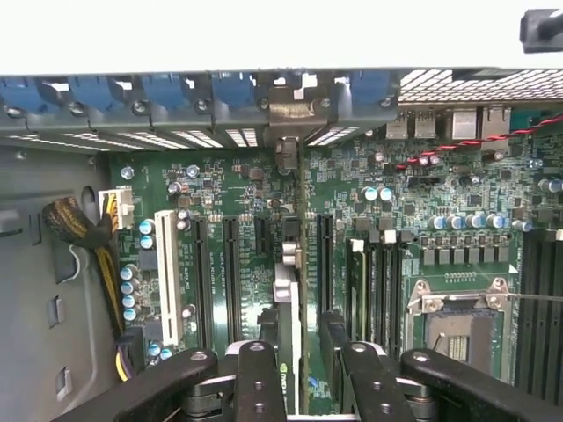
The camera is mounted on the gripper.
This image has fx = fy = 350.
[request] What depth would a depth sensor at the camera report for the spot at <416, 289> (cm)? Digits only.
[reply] 23.9
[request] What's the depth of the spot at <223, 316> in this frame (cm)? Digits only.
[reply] 23.6
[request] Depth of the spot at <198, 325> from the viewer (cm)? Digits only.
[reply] 23.4
